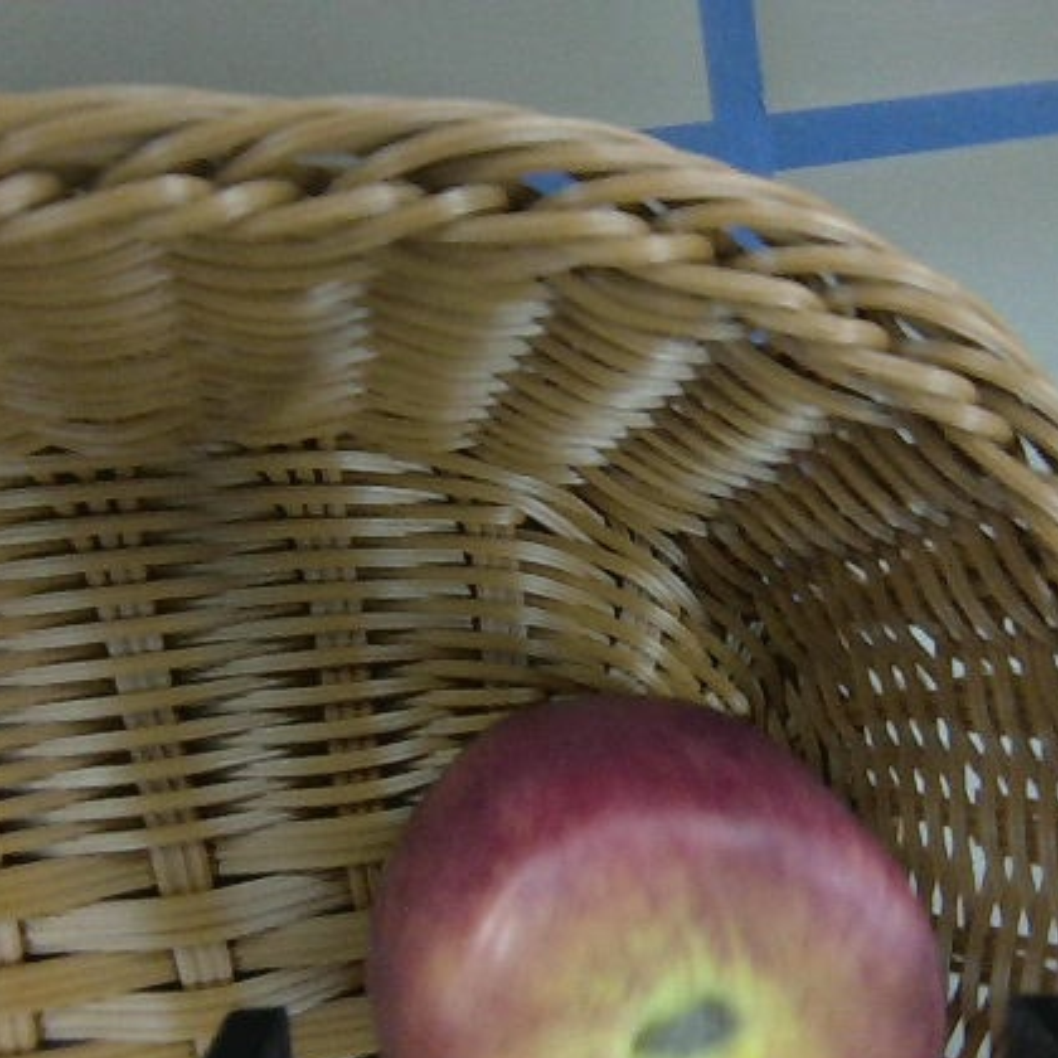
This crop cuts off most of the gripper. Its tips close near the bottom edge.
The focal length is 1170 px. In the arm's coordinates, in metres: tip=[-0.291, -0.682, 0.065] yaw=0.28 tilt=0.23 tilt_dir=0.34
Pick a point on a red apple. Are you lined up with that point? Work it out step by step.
Red apple: at (658, 981)
Spot straight below the gripper: (640, 1026)
Error right in the image ≈ 0.001 m
Error up in the image ≈ 0.007 m
Image right, in the arm's axes = (cos(yaw), sin(yaw)) = (cos(0.28), sin(0.28)) = (0.961, 0.276)
Image up, in the arm's axes = (-sin(yaw), cos(yaw)) = (-0.276, 0.961)
Move = error right * image right + error up * image up = 0.001 * (0.961, 0.276) + 0.007 * (-0.276, 0.961) = (-0.001, 0.007) m
New position = tip + move = (-0.291, -0.682) + (-0.001, 0.007) = (-0.292, -0.675) m
Length of the move = sqrt((-0.001)^2 + 0.007^2) = 0.007 m
Lined up (within 0.02 m)? 0.007 < 0.02, so yes
